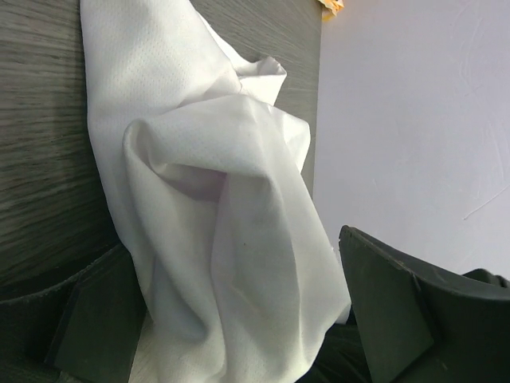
In which lateral direction, left or right, does the white cloth near x=199, y=157 sit relative to the gripper?
left

What distance separates the white cloth near x=199, y=157 from the camera? A rough figure will do. Write numbers in words.
one hundred ten millimetres

